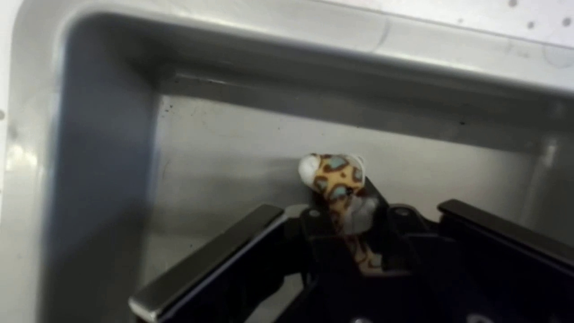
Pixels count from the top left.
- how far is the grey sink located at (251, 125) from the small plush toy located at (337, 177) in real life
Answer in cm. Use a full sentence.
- The small plush toy located at (337, 177) and the grey sink located at (251, 125) sit about 5.2 cm from each other.
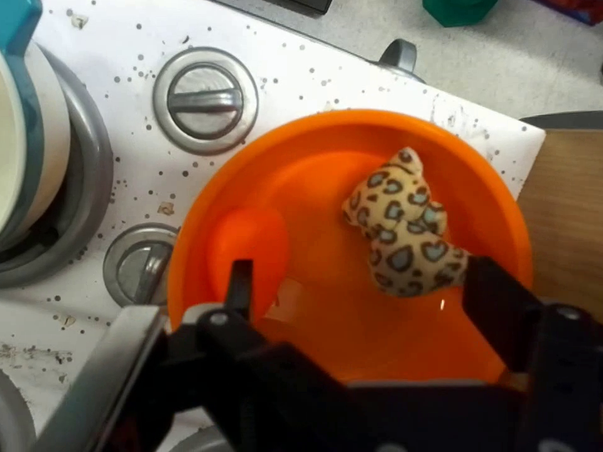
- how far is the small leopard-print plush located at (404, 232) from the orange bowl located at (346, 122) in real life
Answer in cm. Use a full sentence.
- The orange bowl located at (346, 122) and the small leopard-print plush located at (404, 232) sit about 5.5 cm from each other.
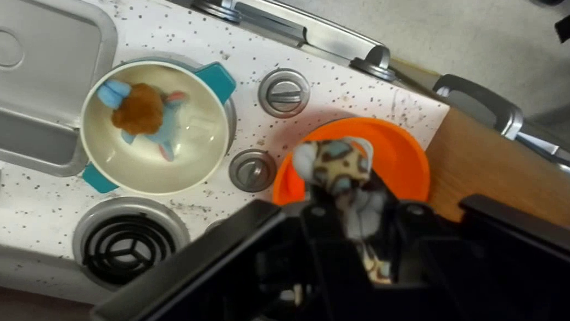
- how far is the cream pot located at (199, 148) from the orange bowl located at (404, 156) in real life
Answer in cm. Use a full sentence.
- The orange bowl located at (404, 156) and the cream pot located at (199, 148) sit about 20.9 cm from each other.
